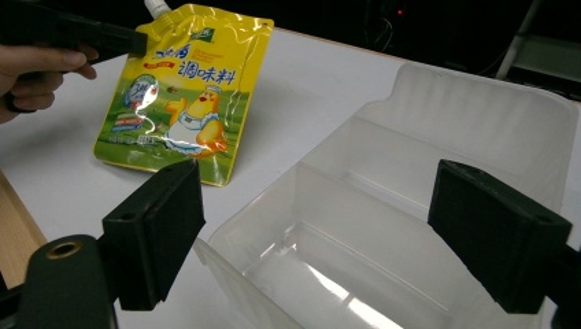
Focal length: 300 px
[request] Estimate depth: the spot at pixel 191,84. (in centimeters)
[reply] 30.6
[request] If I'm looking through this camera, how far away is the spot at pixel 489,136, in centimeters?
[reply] 23.7
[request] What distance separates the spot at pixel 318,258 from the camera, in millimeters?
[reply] 219
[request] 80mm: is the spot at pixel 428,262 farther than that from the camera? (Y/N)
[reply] Y
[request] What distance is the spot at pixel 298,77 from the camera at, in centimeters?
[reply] 44.5
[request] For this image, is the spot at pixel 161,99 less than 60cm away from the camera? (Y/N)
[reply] Y
